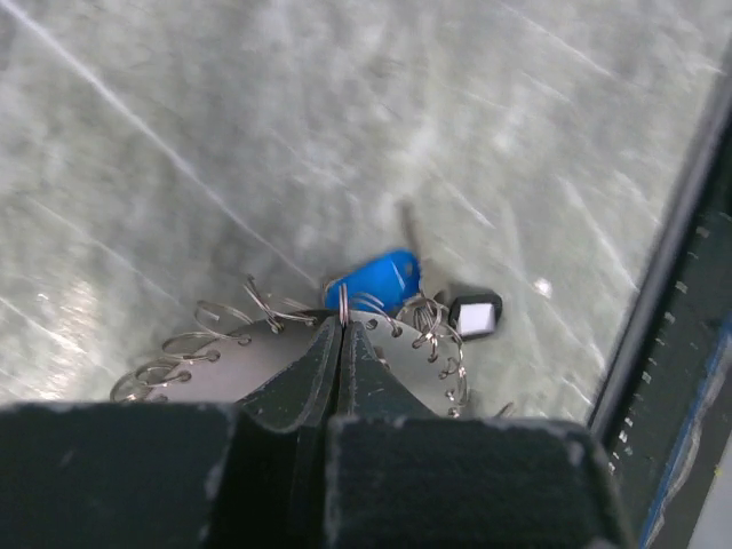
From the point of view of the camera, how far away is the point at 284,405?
0.079 metres

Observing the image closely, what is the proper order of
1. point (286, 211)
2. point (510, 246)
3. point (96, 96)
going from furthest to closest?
point (510, 246) > point (286, 211) > point (96, 96)

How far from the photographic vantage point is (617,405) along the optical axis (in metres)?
0.283

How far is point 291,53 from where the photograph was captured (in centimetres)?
17.0

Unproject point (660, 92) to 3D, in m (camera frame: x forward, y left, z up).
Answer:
(0.250, -0.167, 0.105)

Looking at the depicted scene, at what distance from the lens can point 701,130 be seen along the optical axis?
0.883 ft

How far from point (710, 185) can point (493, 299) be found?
0.590 feet

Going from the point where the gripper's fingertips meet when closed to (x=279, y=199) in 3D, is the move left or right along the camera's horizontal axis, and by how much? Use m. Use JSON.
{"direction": "left", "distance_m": 0.028}

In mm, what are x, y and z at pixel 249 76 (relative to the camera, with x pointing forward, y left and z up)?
(166, 43, 75)

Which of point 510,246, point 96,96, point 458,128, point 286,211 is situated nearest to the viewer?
point 96,96

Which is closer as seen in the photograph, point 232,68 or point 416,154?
point 232,68

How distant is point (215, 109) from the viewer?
0.164 metres

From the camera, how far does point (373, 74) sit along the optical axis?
0.604 ft

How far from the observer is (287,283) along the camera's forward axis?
7.29 inches

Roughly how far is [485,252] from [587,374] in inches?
4.37

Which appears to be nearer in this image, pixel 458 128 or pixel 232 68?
pixel 232 68

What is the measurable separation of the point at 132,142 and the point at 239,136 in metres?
0.037

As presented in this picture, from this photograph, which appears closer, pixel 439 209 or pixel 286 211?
pixel 286 211

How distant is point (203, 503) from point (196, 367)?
148 millimetres

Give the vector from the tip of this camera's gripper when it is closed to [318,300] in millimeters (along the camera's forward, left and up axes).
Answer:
(42, 14, 8)

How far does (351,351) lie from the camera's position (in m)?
0.112

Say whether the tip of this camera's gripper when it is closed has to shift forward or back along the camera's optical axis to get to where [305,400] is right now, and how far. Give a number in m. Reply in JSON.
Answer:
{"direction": "back", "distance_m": 0.068}

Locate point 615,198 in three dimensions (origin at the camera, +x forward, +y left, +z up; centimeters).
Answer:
(25.0, -14.1, 4.4)

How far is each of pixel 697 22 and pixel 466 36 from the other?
0.517ft

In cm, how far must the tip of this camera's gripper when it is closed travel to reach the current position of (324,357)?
4.3

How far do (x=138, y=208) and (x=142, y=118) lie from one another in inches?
1.23

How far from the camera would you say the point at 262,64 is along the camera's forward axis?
16.7cm
